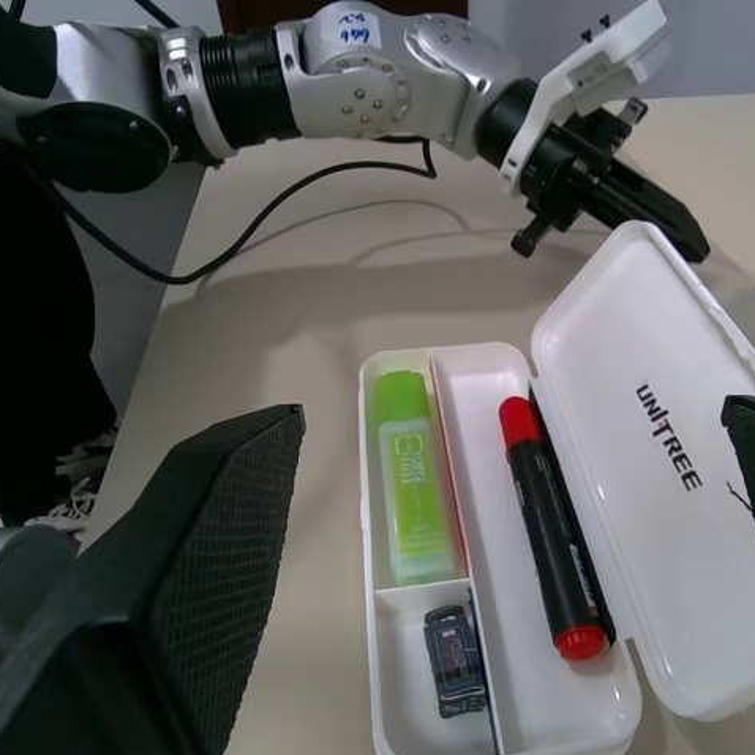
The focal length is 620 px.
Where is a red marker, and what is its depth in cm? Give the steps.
Position in the image: (548, 523)
Edge pixels: (529, 536), (576, 520)
Apparent size = sqrt((576 - 529)**2 + (536 - 520)**2) = 50 px
True size ~ 2.0 cm
Distance = focal length * true size / apparent size = 620 * 2.0 / 50 = 24.8 cm
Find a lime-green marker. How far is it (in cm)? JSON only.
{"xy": [409, 487], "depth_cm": 25.5}
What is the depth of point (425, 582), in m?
0.23
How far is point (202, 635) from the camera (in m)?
0.06
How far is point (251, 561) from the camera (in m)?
0.08
